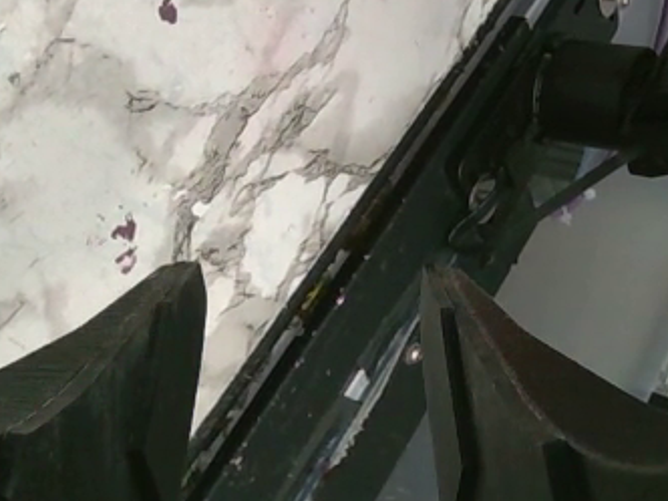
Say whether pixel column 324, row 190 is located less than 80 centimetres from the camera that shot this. Yes.
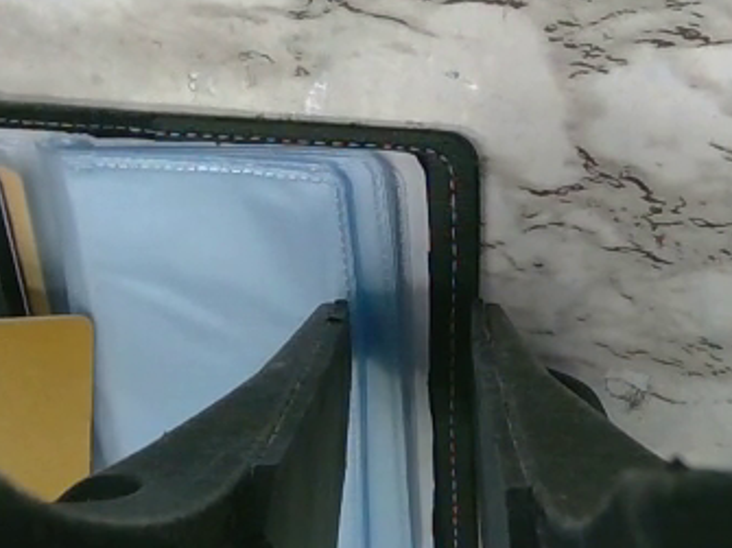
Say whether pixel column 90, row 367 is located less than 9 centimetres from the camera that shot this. No.
